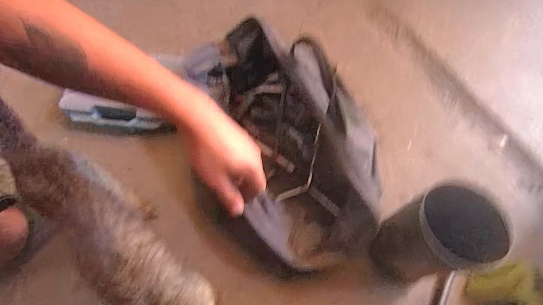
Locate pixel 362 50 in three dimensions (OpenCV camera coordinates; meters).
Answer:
(0.238, -0.267, 0.778)

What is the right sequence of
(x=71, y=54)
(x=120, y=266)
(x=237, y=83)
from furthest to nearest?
(x=237, y=83) → (x=120, y=266) → (x=71, y=54)

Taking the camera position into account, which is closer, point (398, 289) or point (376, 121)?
point (398, 289)

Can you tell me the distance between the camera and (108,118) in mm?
608

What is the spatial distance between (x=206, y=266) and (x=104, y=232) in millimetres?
281

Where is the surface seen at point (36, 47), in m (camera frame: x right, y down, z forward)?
(-0.205, -0.092, 0.260)

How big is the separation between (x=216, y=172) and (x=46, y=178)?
0.588 ft

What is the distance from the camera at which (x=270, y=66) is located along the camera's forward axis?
0.678m

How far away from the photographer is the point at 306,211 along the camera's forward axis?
554 millimetres

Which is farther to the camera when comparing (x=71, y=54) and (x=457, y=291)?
(x=457, y=291)

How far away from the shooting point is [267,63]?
0.674 metres

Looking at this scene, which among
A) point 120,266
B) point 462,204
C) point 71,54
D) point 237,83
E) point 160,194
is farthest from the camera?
point 237,83

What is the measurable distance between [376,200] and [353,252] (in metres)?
0.103

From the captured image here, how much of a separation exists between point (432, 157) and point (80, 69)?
0.669 metres

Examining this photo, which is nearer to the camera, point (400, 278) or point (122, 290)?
point (122, 290)

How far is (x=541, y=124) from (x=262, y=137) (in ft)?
2.199

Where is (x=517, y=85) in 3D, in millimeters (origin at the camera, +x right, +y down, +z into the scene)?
(629, -173, 761)

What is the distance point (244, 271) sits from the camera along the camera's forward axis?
1.764 feet

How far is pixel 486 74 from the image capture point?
2.557 feet

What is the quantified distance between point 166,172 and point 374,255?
42.1 centimetres

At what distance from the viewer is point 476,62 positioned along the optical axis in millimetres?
794

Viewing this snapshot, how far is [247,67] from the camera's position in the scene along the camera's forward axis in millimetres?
676

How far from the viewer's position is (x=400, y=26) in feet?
2.664
